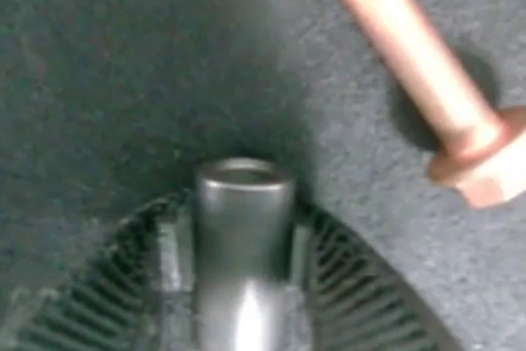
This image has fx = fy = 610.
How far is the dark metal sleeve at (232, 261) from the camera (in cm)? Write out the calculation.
Physical span ≈ 1.7 cm
Edges: (196, 261), (287, 262)
Apparent span = sqrt((287 - 196)^2 + (262 - 261)^2) = 91 px
Depth = focal length * physical span / apparent span = 610 * 1.7 / 91 = 11.4 cm
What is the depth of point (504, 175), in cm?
10.6
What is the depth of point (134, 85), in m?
0.121
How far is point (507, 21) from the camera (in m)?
0.113
